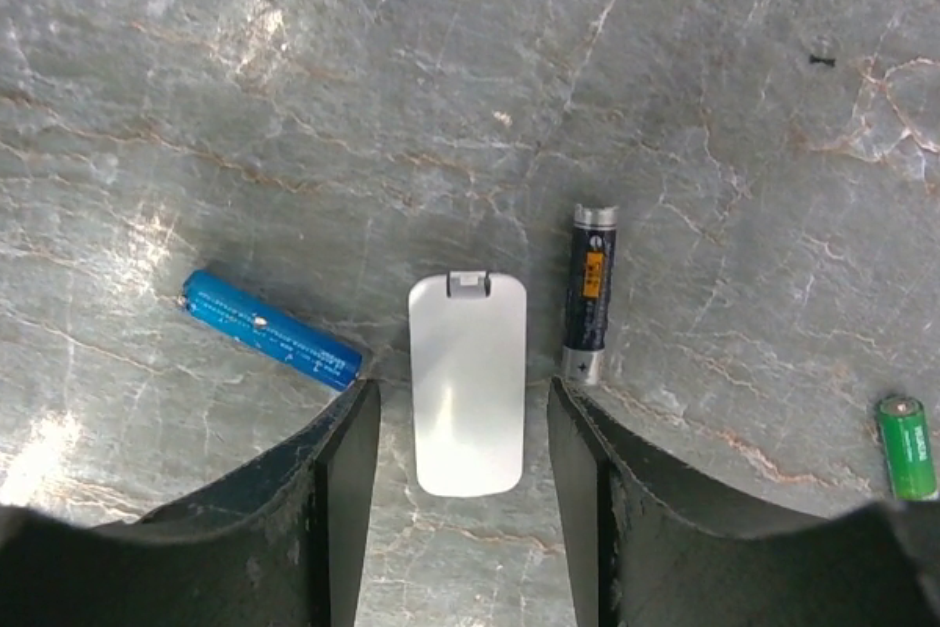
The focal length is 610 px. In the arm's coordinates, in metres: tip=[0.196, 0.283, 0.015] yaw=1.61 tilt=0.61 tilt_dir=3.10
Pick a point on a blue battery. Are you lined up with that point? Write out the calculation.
Blue battery: at (210, 300)
Going straight down, the gripper lands at: (461, 392)
Offset right in the image ~ -0.055 m
Offset up in the image ~ 0.025 m
Image right, in the arm's axes = (cos(yaw), sin(yaw)) = (cos(1.61), sin(1.61)) = (-0.039, 0.999)
Image up, in the arm's axes = (-sin(yaw), cos(yaw)) = (-0.999, -0.039)
Move = offset right * image right + offset up * image up = -0.055 * (-0.039, 0.999) + 0.025 * (-0.999, -0.039) = (-0.023, -0.056) m
Target = tip + move = (0.196, 0.283) + (-0.023, -0.056) = (0.173, 0.227) m
Distance to move = sqrt((-0.023)**2 + (-0.056)**2) = 0.061 m
Lined up (within 0.02 m)? 0.061 >= 0.02, so no
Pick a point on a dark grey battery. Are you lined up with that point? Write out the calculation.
Dark grey battery: at (592, 239)
Going straight down, the gripper lands at: (461, 392)
Offset right in the image ~ 0.030 m
Offset up in the image ~ 0.038 m
Image right, in the arm's axes = (cos(yaw), sin(yaw)) = (cos(1.61), sin(1.61)) = (-0.039, 0.999)
Image up, in the arm's axes = (-sin(yaw), cos(yaw)) = (-0.999, -0.039)
Move = offset right * image right + offset up * image up = 0.030 * (-0.039, 0.999) + 0.038 * (-0.999, -0.039) = (-0.039, 0.028) m
Target = tip + move = (0.196, 0.283) + (-0.039, 0.028) = (0.157, 0.311) m
Distance to move = sqrt((-0.039)**2 + 0.028**2) = 0.048 m
Lined up (within 0.02 m)? 0.048 >= 0.02, so no
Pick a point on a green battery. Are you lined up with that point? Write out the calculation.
Green battery: at (900, 414)
Going straight down, the gripper lands at: (461, 392)
Offset right in the image ~ 0.114 m
Offset up in the image ~ -0.009 m
Image right, in the arm's axes = (cos(yaw), sin(yaw)) = (cos(1.61), sin(1.61)) = (-0.039, 0.999)
Image up, in the arm's axes = (-sin(yaw), cos(yaw)) = (-0.999, -0.039)
Move = offset right * image right + offset up * image up = 0.114 * (-0.039, 0.999) + (-0.009) * (-0.999, -0.039) = (0.005, 0.114) m
Target = tip + move = (0.196, 0.283) + (0.005, 0.114) = (0.201, 0.397) m
Distance to move = sqrt(0.005**2 + 0.114**2) = 0.114 m
Lined up (within 0.02 m)? 0.114 >= 0.02, so no
